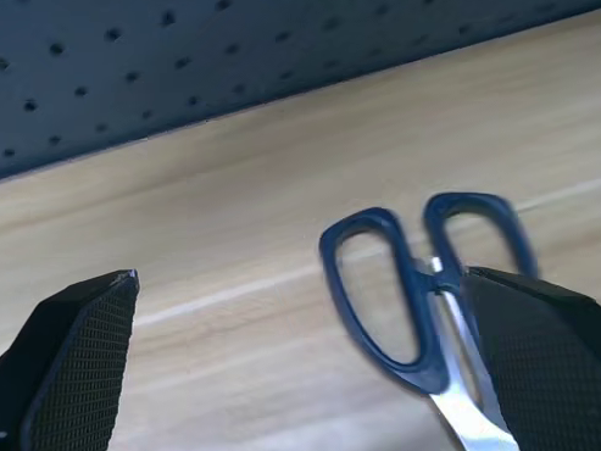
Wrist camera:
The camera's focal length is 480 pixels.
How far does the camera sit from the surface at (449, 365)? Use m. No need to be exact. approximately 0.18 m
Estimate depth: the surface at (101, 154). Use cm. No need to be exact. approximately 25 cm
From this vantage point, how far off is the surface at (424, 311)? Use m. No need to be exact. approximately 0.19 m
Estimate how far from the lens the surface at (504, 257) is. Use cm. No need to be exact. approximately 21 cm
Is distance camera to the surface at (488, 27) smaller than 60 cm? yes
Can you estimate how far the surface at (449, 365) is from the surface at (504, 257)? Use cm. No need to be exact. approximately 6 cm
